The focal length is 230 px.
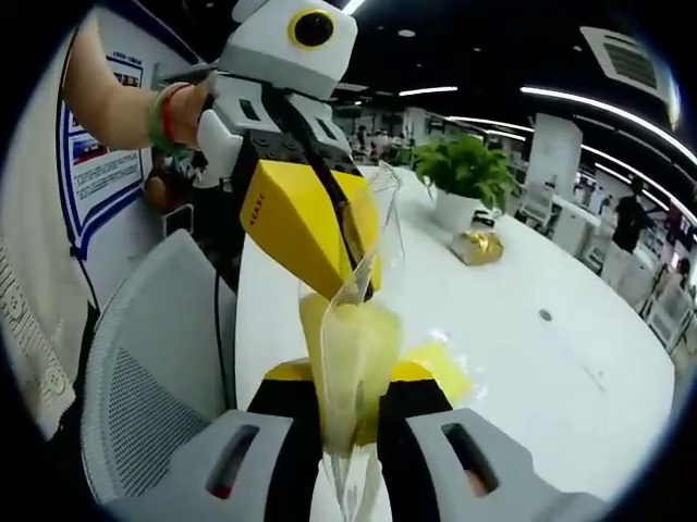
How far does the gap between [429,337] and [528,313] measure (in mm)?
263

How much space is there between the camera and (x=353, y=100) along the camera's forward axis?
467.0 cm

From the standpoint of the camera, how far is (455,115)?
4.305 metres

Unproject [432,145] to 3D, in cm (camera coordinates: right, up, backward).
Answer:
(26.7, 36.3, -64.3)

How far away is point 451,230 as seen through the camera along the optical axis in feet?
2.341

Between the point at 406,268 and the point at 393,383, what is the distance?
1.485 feet

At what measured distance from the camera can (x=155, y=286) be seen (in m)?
0.211

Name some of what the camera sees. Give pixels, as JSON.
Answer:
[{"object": "clear bag", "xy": [354, 326]}]

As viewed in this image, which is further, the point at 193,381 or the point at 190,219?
the point at 190,219

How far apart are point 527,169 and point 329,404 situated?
5.413 metres

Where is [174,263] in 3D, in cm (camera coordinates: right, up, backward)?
(-25.4, -0.9, -26.3)

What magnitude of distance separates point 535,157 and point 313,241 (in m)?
5.387

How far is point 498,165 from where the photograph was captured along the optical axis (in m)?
0.562

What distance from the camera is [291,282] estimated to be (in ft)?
1.471

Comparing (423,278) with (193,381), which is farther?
(423,278)

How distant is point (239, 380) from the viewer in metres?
0.253

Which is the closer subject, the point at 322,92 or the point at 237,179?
the point at 237,179

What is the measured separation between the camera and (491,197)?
589mm
